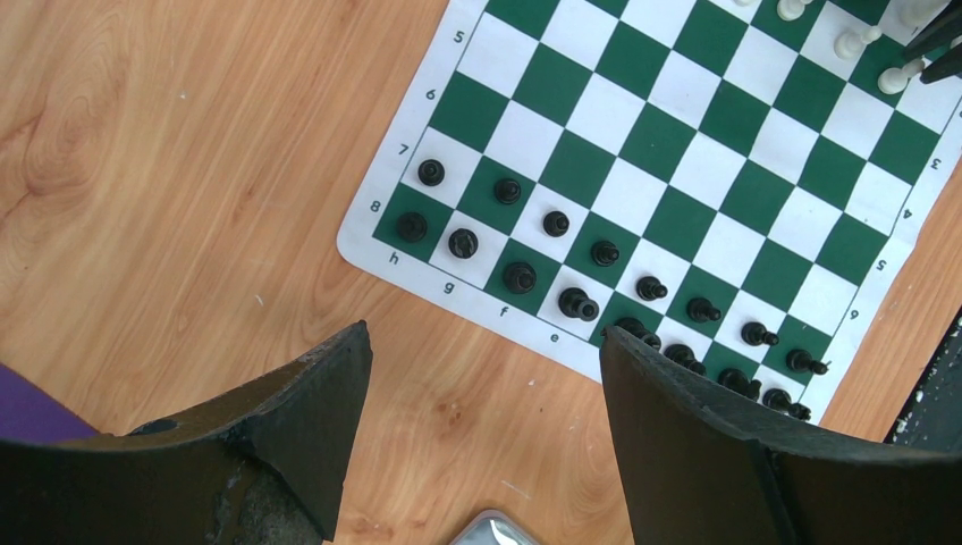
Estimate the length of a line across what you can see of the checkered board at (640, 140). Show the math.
Physical span ≈ 33.4 cm
Edge pixels: (434, 41), (901, 265)
Span in the image = √((901 - 434)² + (265 - 41)²) = 518 px
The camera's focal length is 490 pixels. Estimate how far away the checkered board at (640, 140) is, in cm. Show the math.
Depth = focal length × physical span / span in the image = 490 × 33.4 / 518 = 31.6 cm
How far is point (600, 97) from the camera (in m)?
0.298
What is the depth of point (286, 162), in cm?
29.0
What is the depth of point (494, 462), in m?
0.314
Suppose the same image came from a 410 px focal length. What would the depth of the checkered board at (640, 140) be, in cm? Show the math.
Depth = focal length × physical span / span in the image = 410 × 33.4 / 518 = 26.4 cm
